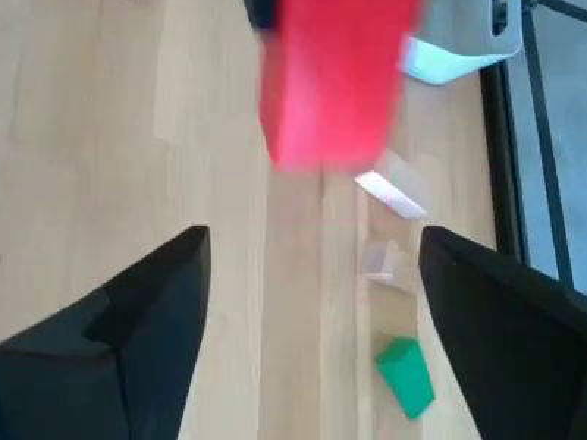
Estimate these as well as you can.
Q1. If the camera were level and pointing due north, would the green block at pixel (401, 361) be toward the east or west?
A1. east

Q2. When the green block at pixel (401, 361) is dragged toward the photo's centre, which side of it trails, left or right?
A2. right

